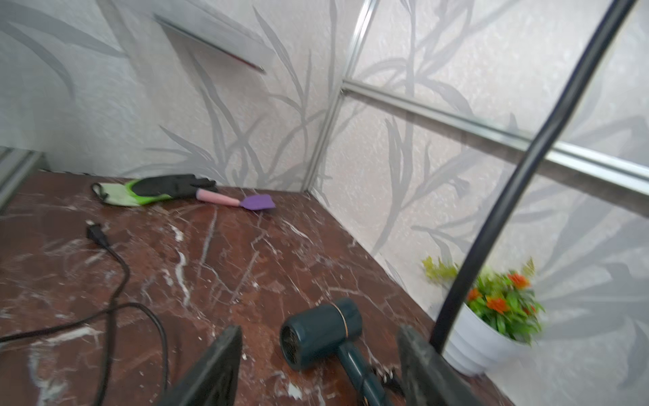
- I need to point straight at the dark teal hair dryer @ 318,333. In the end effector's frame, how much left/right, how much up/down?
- Move the gripper 0.001m to the right and 0.203m down.
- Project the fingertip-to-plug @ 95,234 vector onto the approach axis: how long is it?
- About 0.241m along the axis.
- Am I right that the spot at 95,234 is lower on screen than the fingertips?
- No.
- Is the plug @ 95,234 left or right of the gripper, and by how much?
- For the plug @ 95,234: 0.358m to the left.
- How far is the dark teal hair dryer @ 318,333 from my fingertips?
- About 0.251m.
